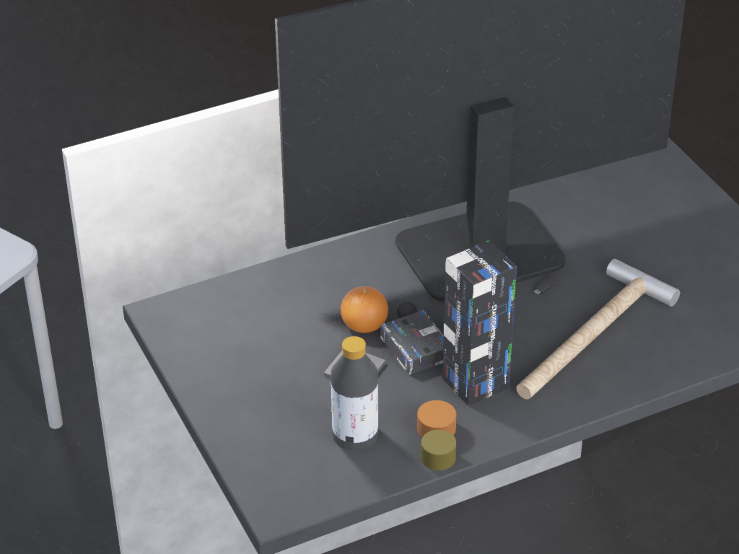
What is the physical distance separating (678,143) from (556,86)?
1.958m

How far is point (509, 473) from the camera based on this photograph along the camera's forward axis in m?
3.557

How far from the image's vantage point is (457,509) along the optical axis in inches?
138.79

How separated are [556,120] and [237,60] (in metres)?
2.253

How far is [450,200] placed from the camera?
2.600m

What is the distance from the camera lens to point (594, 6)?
97.67 inches

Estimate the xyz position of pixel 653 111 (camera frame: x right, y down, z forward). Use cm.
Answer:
(41.9, -24.4, 265.1)

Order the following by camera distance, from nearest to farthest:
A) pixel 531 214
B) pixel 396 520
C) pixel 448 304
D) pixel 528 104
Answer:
pixel 448 304, pixel 528 104, pixel 531 214, pixel 396 520

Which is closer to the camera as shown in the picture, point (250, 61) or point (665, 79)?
point (665, 79)

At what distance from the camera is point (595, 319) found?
100.09 inches

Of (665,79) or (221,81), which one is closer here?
(665,79)

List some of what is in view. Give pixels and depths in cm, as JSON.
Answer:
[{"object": "monitor", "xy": [463, 115], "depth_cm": 250.9}, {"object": "ball", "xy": [405, 309], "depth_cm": 256.0}]

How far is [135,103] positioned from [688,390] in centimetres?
242.1

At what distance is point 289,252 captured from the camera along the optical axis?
2930 millimetres

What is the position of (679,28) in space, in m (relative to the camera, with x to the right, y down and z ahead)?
(0.443, -0.356, 2.569)

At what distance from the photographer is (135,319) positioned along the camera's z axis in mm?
2586

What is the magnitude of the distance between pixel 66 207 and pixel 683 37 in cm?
171.5

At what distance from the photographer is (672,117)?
452.2 centimetres
